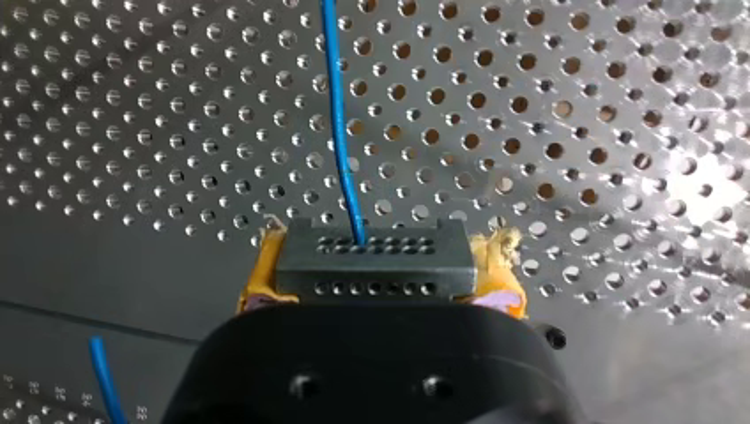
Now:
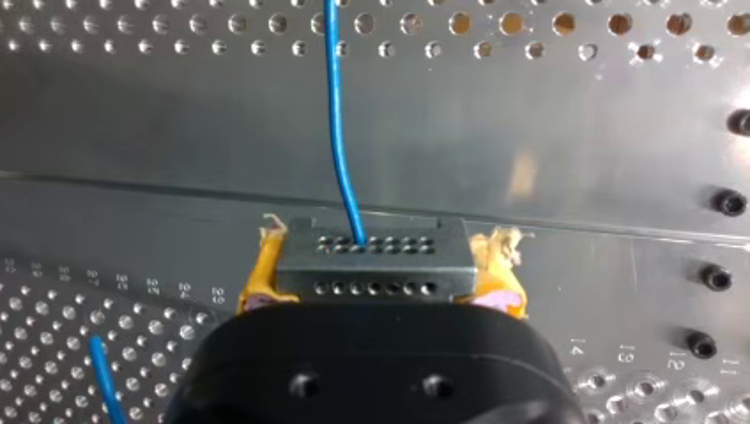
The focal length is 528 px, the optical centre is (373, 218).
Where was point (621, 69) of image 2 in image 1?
hidden
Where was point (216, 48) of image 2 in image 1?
[126, 220]
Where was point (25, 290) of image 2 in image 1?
out of view
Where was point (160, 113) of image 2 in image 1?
[76, 262]
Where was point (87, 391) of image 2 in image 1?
out of view
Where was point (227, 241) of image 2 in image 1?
[124, 365]
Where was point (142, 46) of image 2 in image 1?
[66, 210]
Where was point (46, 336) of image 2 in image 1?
out of view
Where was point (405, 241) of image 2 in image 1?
on the gripper
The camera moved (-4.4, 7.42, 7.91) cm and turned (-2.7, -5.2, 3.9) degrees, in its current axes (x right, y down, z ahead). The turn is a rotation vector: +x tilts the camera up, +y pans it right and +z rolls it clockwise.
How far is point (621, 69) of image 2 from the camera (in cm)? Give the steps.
In image 1: hidden, so can't triangulate
Depth ≈ 20.3 cm
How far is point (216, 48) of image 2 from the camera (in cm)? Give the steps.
In image 1: (126, 220)
Lens distortion: small
Corrected for the turn = (126, 220) rotated by (2.7, 5.2, -3.9) degrees = (182, 210)
Shift in y = 210 − 48 = 162 px
Pixels from centre = 210 − 218 = -8 px
Depth = (focal length × move down − pixels from centre × move ahead) / shift = (528 × 7.42 − (-8) × 7.91) / 162 = (3917.76 − (-63.28)) / 162 = 3981.04 / 162 = 24.6 cm
